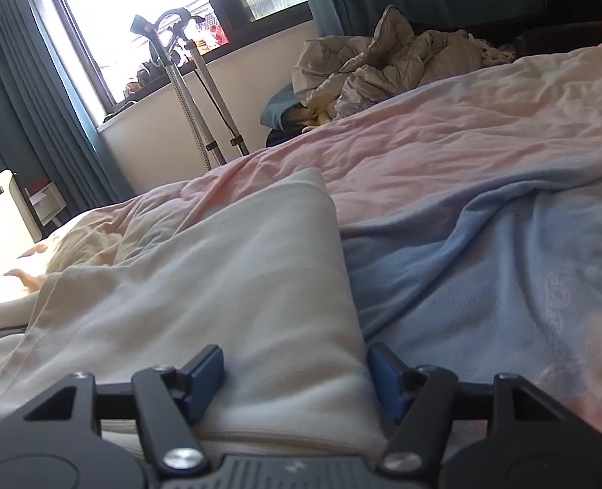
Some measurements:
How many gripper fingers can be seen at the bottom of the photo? Two fingers
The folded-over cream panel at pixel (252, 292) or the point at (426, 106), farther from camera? The point at (426, 106)
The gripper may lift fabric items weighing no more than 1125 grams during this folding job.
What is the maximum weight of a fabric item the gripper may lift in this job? 1125 grams
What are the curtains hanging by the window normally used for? They are used to block light and give privacy.
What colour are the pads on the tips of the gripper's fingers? The pads are blue.
